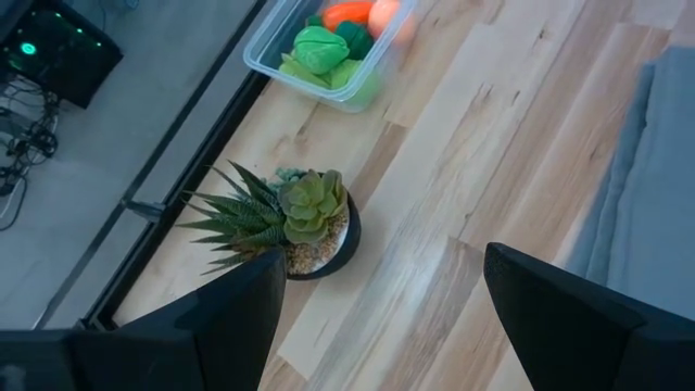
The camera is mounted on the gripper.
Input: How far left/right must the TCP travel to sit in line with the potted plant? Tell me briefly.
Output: The off-center distance of the potted plant from the gripper centerline is 2.4 inches left.
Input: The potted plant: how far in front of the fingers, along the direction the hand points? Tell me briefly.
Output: The approach-axis offset between the TCP and the potted plant is 7.3 inches.
